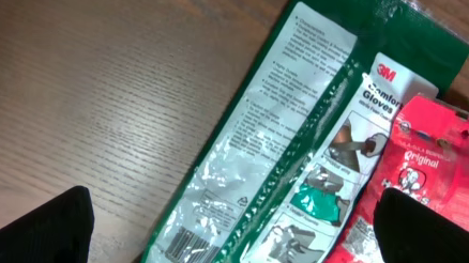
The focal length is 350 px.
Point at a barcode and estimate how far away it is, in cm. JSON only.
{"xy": [190, 252], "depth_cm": 27.9}
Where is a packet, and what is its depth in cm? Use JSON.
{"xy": [356, 52], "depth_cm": 25.1}
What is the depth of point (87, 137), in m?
0.269
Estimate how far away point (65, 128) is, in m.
0.267
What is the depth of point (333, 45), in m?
0.249
